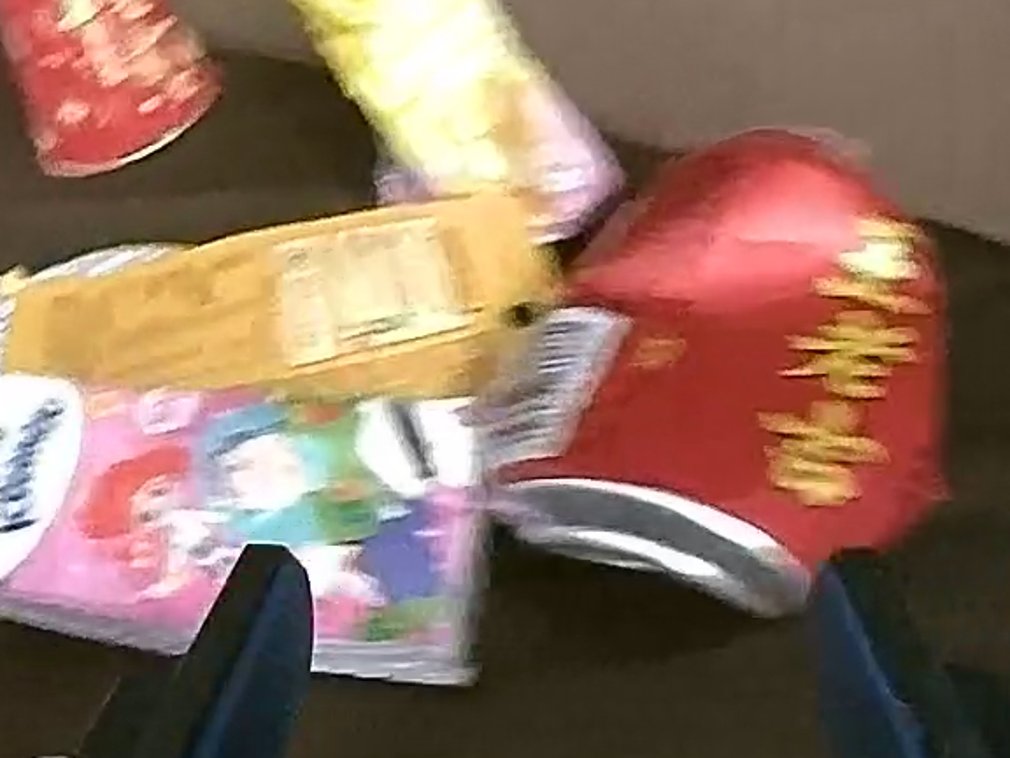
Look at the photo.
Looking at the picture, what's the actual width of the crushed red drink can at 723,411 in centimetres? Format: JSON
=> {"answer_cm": 8.4}
